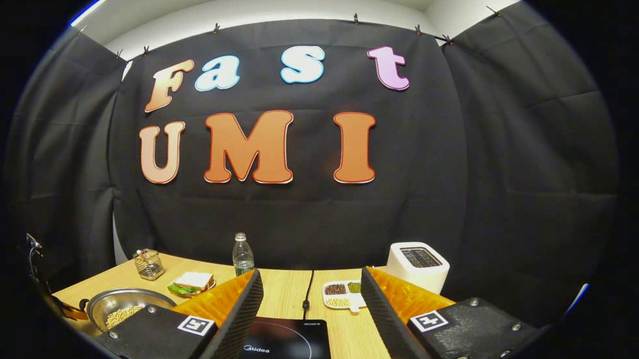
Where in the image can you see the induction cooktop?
(280, 358)

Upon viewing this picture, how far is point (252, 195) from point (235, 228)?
17.8 centimetres

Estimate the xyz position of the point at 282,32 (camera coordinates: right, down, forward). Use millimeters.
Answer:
(-170, -849, 780)

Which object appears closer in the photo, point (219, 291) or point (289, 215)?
point (219, 291)

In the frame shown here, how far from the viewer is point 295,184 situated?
0.776 metres

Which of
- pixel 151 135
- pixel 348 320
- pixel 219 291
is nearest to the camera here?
pixel 219 291

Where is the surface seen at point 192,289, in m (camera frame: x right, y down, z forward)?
(-0.391, 0.394, 0.468)

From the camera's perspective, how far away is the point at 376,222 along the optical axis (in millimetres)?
789

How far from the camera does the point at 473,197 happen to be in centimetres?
73.0

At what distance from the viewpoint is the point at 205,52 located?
0.762 metres

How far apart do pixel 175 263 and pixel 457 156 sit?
1.350m

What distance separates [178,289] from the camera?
44.7 cm

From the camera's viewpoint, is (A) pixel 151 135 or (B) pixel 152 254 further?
(A) pixel 151 135

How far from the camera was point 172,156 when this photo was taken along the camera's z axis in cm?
74.3

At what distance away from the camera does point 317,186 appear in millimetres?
780

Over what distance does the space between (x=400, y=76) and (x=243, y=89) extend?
0.707 m

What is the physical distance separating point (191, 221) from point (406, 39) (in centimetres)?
147.2

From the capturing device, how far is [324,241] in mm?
784
